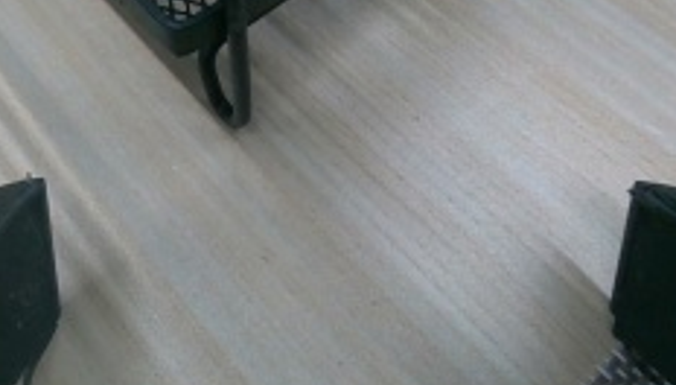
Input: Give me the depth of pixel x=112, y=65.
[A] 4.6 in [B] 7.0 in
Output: [A]
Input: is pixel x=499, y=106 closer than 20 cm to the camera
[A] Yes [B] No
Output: [A]
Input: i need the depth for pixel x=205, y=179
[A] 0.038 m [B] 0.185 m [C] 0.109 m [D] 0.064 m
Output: [C]
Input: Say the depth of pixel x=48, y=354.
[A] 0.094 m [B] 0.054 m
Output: [A]
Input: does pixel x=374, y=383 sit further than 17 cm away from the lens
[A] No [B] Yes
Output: [A]
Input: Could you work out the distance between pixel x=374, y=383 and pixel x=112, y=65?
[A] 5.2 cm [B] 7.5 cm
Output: [B]
